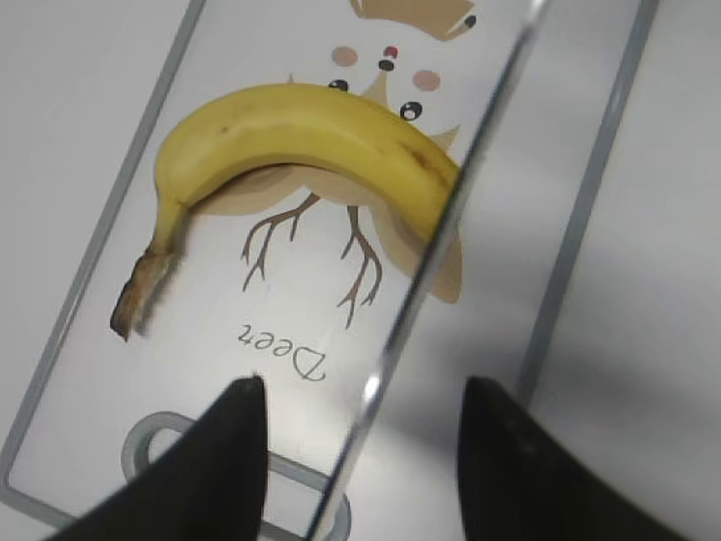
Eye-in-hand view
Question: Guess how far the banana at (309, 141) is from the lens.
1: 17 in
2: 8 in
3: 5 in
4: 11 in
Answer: 4: 11 in

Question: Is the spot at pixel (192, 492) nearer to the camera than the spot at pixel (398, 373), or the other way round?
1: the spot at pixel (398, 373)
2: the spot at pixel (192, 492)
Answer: 2: the spot at pixel (192, 492)

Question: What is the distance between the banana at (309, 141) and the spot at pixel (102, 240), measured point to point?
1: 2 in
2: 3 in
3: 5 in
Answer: 3: 5 in

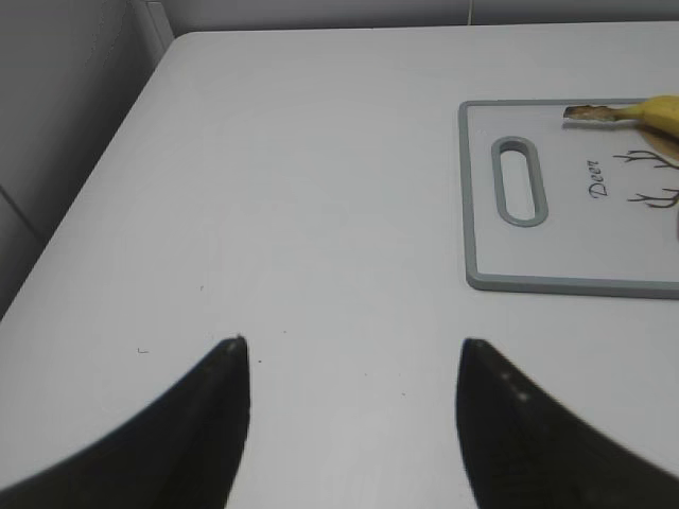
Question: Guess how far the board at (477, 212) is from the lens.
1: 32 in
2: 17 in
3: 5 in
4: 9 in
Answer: 2: 17 in

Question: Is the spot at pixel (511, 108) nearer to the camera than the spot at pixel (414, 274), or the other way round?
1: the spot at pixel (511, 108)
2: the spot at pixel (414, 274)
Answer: 2: the spot at pixel (414, 274)

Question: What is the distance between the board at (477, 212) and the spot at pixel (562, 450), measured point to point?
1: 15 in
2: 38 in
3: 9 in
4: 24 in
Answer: 1: 15 in

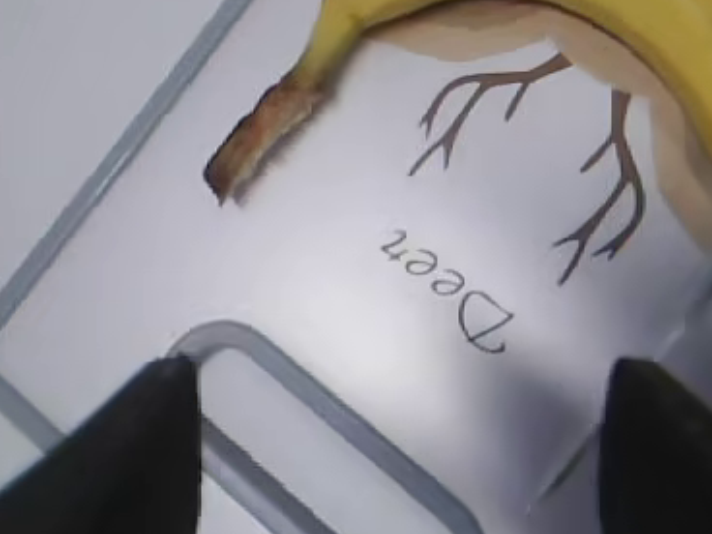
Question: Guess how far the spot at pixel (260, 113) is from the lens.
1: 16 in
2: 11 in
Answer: 2: 11 in

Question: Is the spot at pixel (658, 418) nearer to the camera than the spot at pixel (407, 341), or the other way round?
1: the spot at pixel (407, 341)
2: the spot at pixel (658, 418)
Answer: 2: the spot at pixel (658, 418)

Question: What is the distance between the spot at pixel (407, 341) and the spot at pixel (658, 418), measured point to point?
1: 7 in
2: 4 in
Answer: 1: 7 in

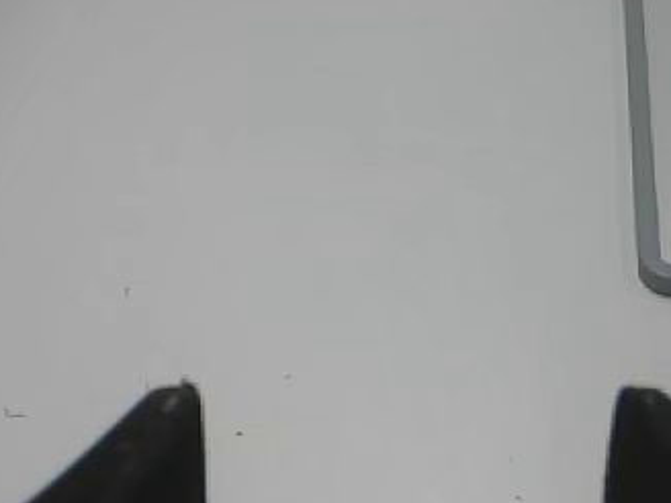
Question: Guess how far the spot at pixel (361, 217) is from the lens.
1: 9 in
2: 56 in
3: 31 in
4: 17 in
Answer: 4: 17 in

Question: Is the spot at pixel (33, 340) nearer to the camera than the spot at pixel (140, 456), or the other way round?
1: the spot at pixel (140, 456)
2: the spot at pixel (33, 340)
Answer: 1: the spot at pixel (140, 456)

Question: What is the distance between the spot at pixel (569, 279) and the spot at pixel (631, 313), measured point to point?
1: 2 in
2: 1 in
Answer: 2: 1 in

